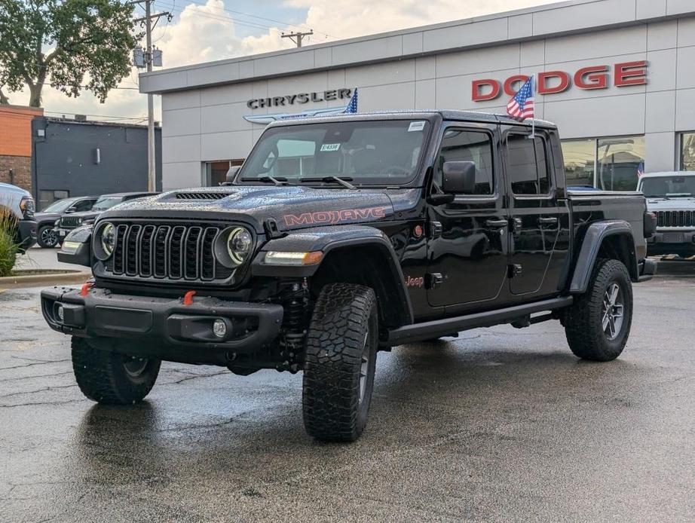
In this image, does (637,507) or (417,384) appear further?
(417,384)

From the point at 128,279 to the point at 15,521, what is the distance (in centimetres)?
166

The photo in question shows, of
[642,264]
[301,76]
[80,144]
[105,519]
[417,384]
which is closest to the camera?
[105,519]

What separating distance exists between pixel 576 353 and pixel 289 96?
25.1 m

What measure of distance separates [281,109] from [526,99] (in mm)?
15853

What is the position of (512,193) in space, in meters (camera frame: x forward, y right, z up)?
(6.70, 1.26, 0.52)

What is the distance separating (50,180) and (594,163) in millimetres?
30665

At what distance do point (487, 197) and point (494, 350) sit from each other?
2384 mm

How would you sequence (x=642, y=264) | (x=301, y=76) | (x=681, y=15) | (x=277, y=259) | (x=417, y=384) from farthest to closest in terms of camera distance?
(x=301, y=76) → (x=681, y=15) → (x=642, y=264) → (x=417, y=384) → (x=277, y=259)

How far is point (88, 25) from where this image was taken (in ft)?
170

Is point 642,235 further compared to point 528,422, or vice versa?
point 642,235

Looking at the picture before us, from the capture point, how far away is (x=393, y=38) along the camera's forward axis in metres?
28.1

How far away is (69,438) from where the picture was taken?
16.8 ft

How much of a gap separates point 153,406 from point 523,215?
121 inches

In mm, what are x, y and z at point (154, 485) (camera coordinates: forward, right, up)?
(4258, -932, -1085)

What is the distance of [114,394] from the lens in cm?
578

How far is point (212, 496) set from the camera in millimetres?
4117

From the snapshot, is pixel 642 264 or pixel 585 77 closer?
pixel 642 264

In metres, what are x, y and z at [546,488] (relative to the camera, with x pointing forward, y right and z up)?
(4.26, 0.96, -1.10)

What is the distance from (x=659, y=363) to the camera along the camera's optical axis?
25.0 feet

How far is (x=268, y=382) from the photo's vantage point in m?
6.80

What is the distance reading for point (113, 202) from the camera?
78.1ft

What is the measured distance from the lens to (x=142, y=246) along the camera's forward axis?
5.06 m
